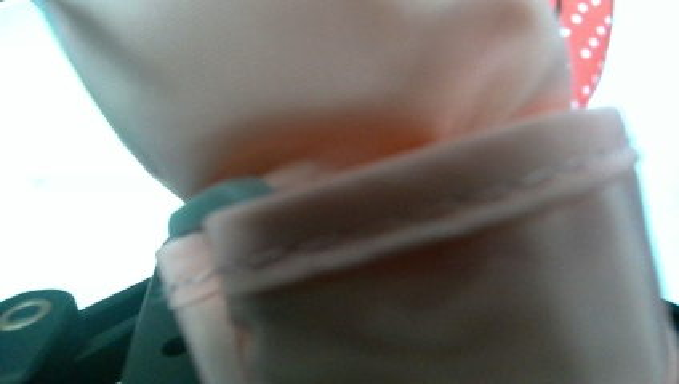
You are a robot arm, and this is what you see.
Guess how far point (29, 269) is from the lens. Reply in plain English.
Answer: Somewhere near 289mm.
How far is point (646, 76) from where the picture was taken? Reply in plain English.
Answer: Looks like 342mm.
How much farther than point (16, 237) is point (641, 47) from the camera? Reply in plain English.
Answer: Point (641, 47) is farther by 56mm.
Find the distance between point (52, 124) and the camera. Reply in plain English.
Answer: It's about 325mm away.
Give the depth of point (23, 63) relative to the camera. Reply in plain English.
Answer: Around 340mm.
